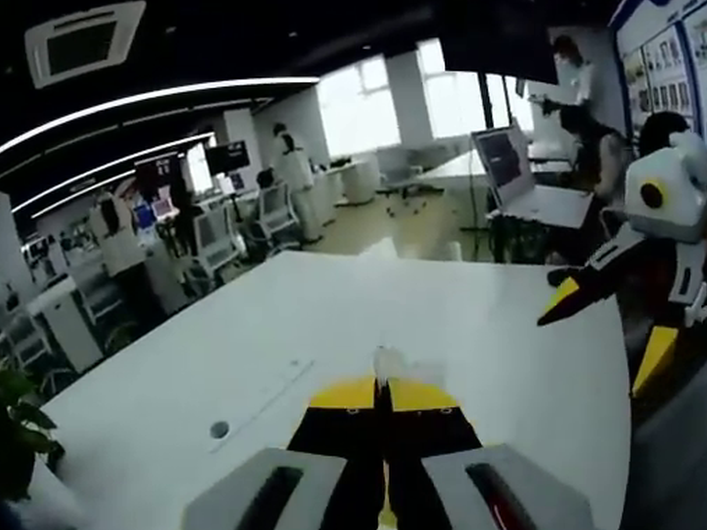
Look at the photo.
More than 2000 millimeters between the camera and the laptop located at x=511, y=169?
no
Depth reading at the white table located at x=183, y=364? Reply in plain English.
630 millimeters from the camera.
Which one is closer up, pixel x=354, y=195 or pixel x=297, y=176? Reply in plain English.
The closer one is pixel x=297, y=176.
the depth at pixel x=340, y=77? Reply in plain English.
The camera is 4937 millimeters from pixel x=340, y=77.
Given 3000 millimeters, is pixel x=473, y=106 nearer the camera than that?
no
Say the depth of pixel x=573, y=285. Reply in plain English.
Roughly 197 millimeters from the viewpoint.
The laptop located at x=511, y=169 and pixel x=473, y=106: distance? Reply in plain English.
The distance is about 4193 millimeters.
How far away from the viewer does pixel x=325, y=407 sit? Reply in plain English.
90 millimeters from the camera.
